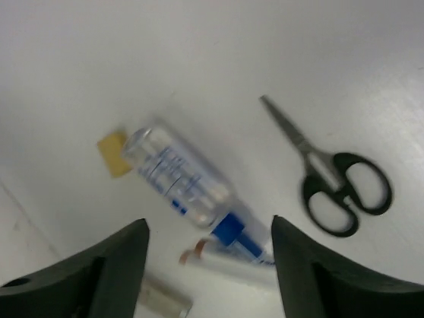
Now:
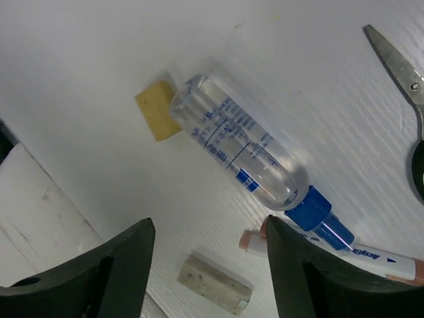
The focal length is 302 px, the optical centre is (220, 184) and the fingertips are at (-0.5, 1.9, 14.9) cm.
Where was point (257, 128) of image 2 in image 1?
[190, 167]
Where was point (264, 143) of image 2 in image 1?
[196, 178]
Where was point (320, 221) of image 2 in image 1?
[234, 239]
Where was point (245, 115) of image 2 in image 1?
[182, 157]
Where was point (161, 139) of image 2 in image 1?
[116, 177]
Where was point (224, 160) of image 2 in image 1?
[162, 192]
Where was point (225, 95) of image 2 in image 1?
[165, 142]
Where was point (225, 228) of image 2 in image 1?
[166, 249]
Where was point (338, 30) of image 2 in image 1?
[245, 98]
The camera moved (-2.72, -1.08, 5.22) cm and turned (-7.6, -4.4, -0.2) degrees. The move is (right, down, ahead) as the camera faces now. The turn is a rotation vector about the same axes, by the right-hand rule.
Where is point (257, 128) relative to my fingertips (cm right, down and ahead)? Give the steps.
Match in image 1: (190, 167)
Lens distortion: small
Without the rotation = (190, 167) rotated by (7.6, 4.4, 0.2) degrees = (213, 126)
Parallax in x = 213 - 257 = -44 px
Pixels from centre = 213 - 220 = -7 px
Depth = (focal length * move right - pixels from centre * move ahead) / parallax = (302 * (-2.72) - (-7) * 5.22) / (-44) = (-821.44 - (-36.54)) / (-44) = -784.9 / (-44) = 17.8 cm
Right of the camera = (x - centre x) * depth / focal length = (257 - 220) * 17.8 / 302 = 2.2 cm
Down from the camera = (y - centre y) * depth / focal length = (128 - 184) * 17.8 / 302 = -3.3 cm
Offset = (right, down, depth) - fingertips = (2.2, -3.3, 17.8) - (-0.5, 1.9, 14.9) = (2.7, -5.2, 2.9) cm
Between the fingers? no
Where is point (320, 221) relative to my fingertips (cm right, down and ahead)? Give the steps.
Match in image 1: (234, 239)
Lens distortion: small
Without the rotation = (234, 239) rotated by (7.6, 4.4, 0.2) degrees = (257, 199)
Parallax in x = 257 - 320 = -63 px
Pixels from centre = 257 - 220 = 37 px
Depth = (focal length * move right - pixels from centre * move ahead) / parallax = (302 * (-2.72) - 37 * 5.22) / (-63) = (-821.44 - 193.14) / (-63) = -1014.58 / (-63) = 16.1 cm
Right of the camera = (x - centre x) * depth / focal length = (320 - 220) * 16.1 / 302 = 5.3 cm
Down from the camera = (y - centre y) * depth / focal length = (221 - 184) * 16.1 / 302 = 2.0 cm
Offset = (right, down, depth) - fingertips = (5.3, 2.0, 16.1) - (-0.5, 1.9, 14.9) = (5.8, 0.1, 1.2) cm
Between the fingers? no
